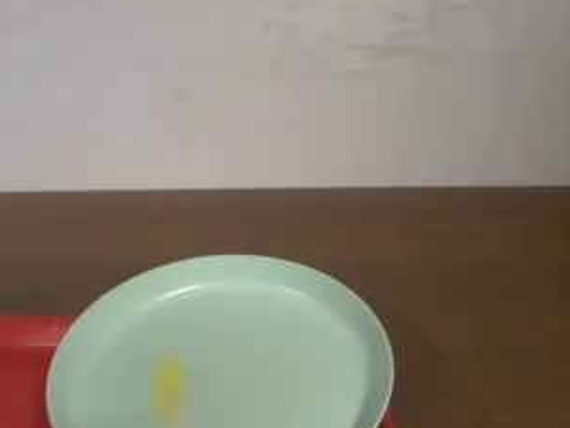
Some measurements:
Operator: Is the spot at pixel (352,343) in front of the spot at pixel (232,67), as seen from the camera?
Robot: yep
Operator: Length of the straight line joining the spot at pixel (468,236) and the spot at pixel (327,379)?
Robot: ~0.241 m
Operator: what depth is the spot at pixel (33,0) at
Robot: ~0.548 m
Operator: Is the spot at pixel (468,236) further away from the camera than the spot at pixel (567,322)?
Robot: yep
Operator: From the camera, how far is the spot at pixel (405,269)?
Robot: ~0.479 m
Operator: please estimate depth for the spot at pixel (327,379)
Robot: ~0.340 m
